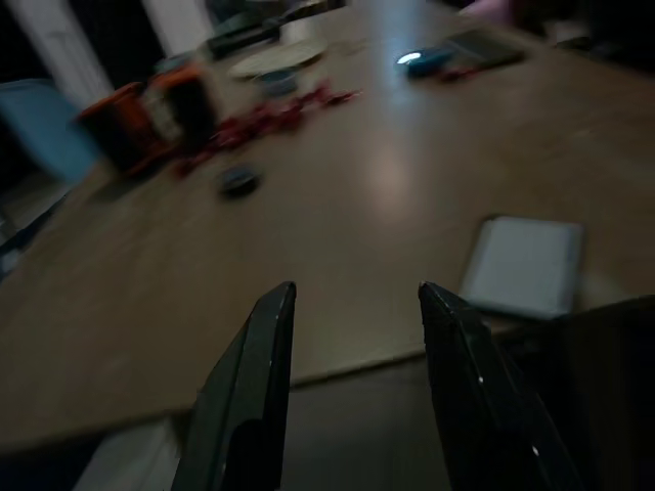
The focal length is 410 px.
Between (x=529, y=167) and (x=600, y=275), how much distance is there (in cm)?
12.9

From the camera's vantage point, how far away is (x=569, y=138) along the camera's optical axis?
352 mm

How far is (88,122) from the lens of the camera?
0.466 m

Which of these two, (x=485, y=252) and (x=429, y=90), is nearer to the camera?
(x=485, y=252)

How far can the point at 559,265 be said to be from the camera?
232 mm

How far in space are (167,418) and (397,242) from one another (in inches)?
7.14

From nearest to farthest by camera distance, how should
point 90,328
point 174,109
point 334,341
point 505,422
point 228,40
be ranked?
1. point 505,422
2. point 334,341
3. point 90,328
4. point 174,109
5. point 228,40

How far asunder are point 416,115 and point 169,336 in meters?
0.342

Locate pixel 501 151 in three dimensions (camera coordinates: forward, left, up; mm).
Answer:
(358, -148, 83)

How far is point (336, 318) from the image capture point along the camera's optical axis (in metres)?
0.250

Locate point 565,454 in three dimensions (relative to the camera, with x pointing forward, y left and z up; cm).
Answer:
(6.2, -3.5, -3.1)

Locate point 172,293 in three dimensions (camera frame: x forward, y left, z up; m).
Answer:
(0.309, 0.118, -0.033)

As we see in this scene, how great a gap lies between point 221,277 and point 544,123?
319 mm

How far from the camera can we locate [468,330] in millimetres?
84

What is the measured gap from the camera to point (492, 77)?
1.641 ft

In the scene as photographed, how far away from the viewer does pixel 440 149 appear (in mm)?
385

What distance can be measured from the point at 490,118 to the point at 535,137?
62 millimetres

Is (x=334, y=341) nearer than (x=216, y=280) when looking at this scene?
Yes

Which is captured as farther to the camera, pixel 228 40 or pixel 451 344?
pixel 228 40

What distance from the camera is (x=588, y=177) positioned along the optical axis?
0.992 ft

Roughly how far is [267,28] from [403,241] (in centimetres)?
84.5

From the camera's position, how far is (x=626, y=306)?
0.217m

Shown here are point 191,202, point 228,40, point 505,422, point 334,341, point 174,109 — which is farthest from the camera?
point 228,40
